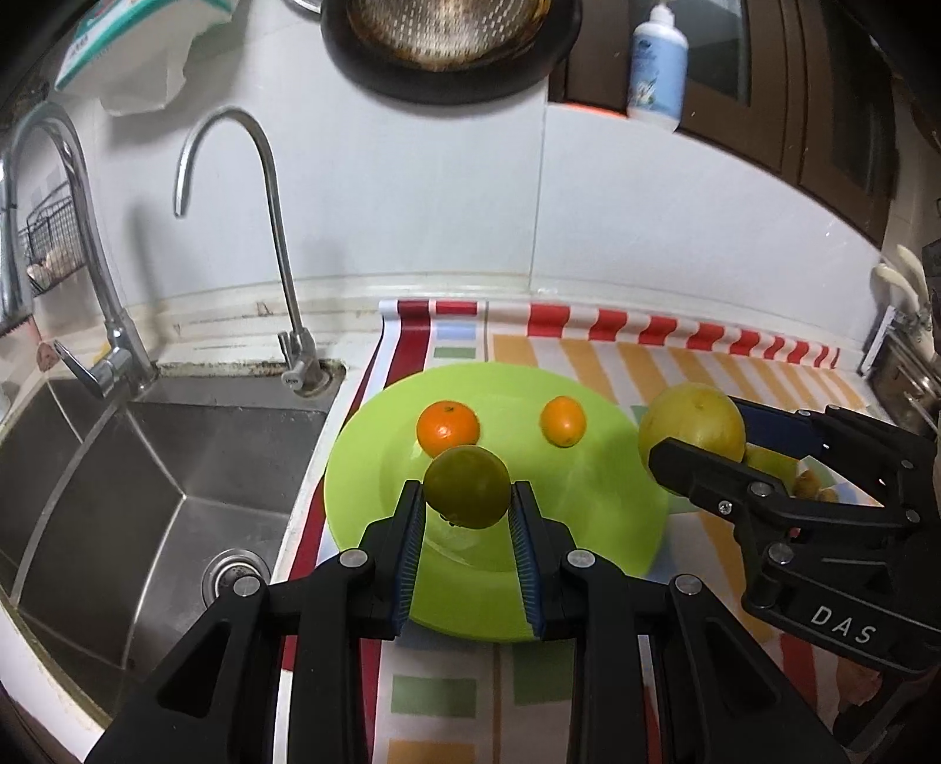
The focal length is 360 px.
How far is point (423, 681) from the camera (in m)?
0.14
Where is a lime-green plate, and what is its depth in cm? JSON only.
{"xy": [596, 486], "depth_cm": 22.7}
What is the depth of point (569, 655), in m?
0.15
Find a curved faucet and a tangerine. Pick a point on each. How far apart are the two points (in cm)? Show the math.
Curved faucet: pixel (305, 375), depth: about 30.6 cm
Tangerine: pixel (446, 425), depth: about 22.8 cm
Difference in the image plane: about 13.9 cm
Depth difference = 30.6 - 22.8 = 7.8 cm
Straight-line distance = sqrt(difference in the image plane^2 + depth difference^2) = sqrt(13.9^2 + 7.8^2) = 15.9 cm
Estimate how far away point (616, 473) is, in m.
0.23
